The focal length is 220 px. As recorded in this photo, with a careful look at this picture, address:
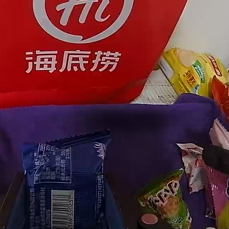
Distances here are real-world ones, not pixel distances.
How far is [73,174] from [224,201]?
0.618 ft

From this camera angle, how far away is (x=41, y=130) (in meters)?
0.217

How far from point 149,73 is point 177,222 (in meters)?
0.173

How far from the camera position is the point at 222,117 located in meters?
0.310

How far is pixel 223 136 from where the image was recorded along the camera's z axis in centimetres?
17.7

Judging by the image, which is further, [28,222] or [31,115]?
[31,115]

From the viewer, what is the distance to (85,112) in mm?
238

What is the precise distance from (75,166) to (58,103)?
146 millimetres

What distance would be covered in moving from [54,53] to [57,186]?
0.129 metres

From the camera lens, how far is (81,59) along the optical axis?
0.203 m

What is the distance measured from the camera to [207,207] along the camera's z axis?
23.6 cm

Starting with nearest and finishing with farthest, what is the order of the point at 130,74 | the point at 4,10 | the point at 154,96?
the point at 4,10 → the point at 130,74 → the point at 154,96

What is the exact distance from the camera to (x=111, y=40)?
0.196 meters

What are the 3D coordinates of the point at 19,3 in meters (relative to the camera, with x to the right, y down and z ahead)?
(-0.065, -0.084, 0.133)

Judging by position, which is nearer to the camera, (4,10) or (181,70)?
(4,10)

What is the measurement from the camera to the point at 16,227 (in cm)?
7.4

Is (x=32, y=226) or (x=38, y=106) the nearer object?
(x=32, y=226)

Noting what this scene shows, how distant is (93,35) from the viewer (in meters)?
0.184

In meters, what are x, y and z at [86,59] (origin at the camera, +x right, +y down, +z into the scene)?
(-0.026, -0.054, 0.205)

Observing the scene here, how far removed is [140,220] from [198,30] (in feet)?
1.461

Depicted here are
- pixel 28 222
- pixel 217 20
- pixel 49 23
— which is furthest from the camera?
pixel 217 20

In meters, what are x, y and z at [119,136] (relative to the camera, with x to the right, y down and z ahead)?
(0.006, 0.027, 0.259)
